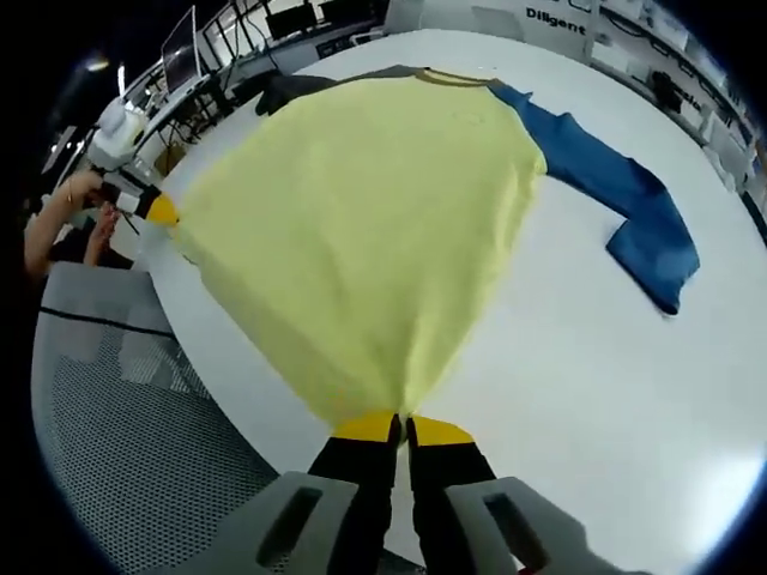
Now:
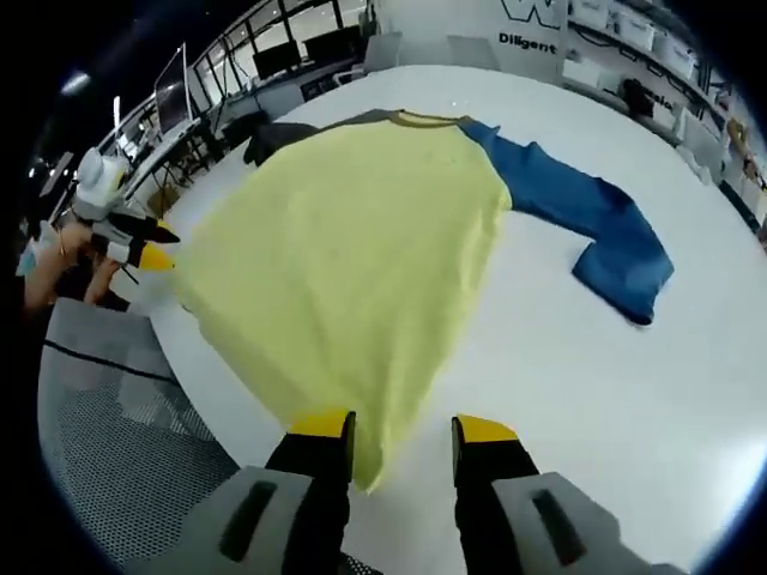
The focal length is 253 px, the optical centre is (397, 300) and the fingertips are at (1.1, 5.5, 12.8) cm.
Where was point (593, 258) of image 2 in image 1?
[627, 237]
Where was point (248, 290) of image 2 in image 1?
[258, 240]
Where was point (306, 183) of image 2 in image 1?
[323, 135]
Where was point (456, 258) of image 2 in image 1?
[490, 216]
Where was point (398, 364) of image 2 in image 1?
[425, 322]
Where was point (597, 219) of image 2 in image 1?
[631, 199]
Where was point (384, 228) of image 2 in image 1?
[410, 181]
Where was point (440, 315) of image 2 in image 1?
[472, 273]
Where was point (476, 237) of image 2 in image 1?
[512, 197]
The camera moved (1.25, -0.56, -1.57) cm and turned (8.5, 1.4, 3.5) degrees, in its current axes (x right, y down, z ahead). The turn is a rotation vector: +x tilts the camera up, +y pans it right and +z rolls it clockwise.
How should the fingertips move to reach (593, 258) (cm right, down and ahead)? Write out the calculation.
Match in image 1: (627, 237)
Lens distortion: too large to triangulate
Estimated depth ≈ 16.1 cm
Right of the camera ≈ 16.2 cm
Down from the camera ≈ -3.5 cm
From the fingertips = (right, down, depth) - fingertips = (16.2, -3.5, 16.1) - (1.1, 5.5, 12.8) = (15.1, -9.0, 3.3) cm
Would the fingertips close on that exact spot? no
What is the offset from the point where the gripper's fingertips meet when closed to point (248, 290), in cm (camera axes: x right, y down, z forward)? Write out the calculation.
Match in image 1: (258, 240)
Lens distortion: too large to triangulate
Estimated depth ≈ 19.6 cm
Right of the camera ≈ -13.2 cm
Down from the camera ≈ -0.9 cm
From the fingertips = (right, down, depth) - fingertips = (-13.2, -0.9, 19.6) - (1.1, 5.5, 12.8) = (-14.3, -6.4, 6.8) cm
Would the fingertips close on that exact spot? no
